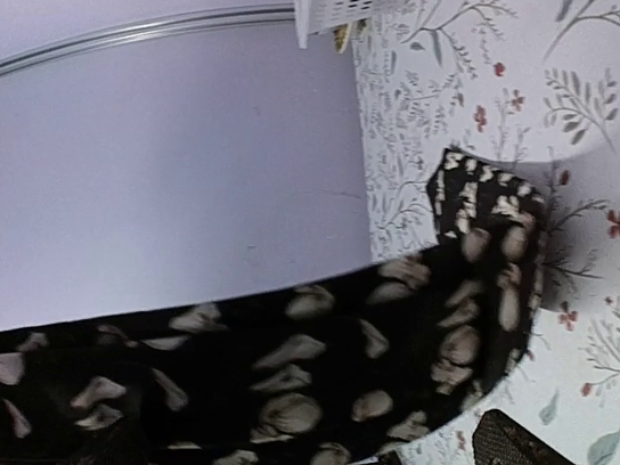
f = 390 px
How far into the scene is the spot at [510, 88], counting from the camera? Answer in cm. Format: JSON
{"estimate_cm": 18.7}
Is the spot at [139, 357] at less than 20 cm from the camera? Format: JSON
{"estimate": true}
Could you estimate how far the spot at [422, 100] is from the camera? Answer in cm. Format: JSON
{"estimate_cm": 33.1}
Would you say the spot at [572, 368] lies more than 10 cm from where the camera is? Format: JSON
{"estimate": true}
If I drew a straight line from the spot at [572, 368] to the spot at [476, 90], how long would it be? Answer in cm. Format: JSON
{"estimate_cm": 17.6}
How much distance separates the camera from the spot at [278, 147]? Answer in cm. Format: JSON
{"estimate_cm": 67.6}
Is the spot at [516, 130] out past 40 cm from the camera? Format: JSON
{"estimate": false}
What distance is the spot at [476, 90] from the camera at? Answer in cm. Format: JSON
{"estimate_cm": 22.7}
